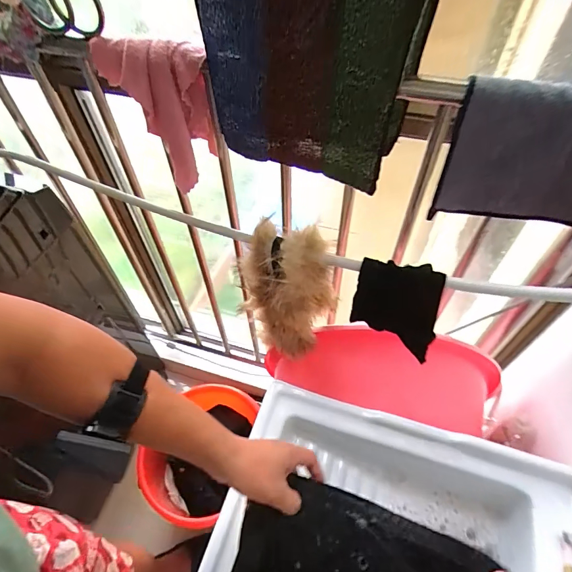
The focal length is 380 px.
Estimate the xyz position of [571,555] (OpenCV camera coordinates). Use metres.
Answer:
(0.379, 0.359, 0.501)

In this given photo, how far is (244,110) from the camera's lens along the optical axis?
54.7 cm

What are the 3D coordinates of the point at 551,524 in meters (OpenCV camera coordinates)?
(0.372, 0.334, 0.528)

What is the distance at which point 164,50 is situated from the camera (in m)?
0.524

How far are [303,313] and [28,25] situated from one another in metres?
0.611

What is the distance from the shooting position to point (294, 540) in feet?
1.529

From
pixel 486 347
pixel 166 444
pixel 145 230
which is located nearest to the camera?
pixel 166 444

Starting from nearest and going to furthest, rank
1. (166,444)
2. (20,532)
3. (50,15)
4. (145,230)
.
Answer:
(166,444)
(20,532)
(50,15)
(145,230)

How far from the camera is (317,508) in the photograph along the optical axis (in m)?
0.474

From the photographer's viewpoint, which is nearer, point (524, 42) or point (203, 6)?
point (203, 6)

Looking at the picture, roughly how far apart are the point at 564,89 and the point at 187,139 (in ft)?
1.667

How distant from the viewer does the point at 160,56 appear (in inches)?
20.77

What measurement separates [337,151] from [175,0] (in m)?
0.297

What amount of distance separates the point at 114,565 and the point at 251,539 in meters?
0.382

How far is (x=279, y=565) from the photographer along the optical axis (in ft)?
1.524

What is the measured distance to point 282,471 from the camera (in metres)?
0.438

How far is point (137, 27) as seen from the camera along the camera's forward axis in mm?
649

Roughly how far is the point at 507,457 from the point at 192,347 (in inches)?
40.51

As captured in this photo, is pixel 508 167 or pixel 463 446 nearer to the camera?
pixel 508 167

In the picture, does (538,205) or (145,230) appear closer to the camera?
(538,205)

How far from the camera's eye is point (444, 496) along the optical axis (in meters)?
0.643

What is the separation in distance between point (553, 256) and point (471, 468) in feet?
1.169

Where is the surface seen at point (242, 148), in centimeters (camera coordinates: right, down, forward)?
(-7.0, -21.9, 60.2)
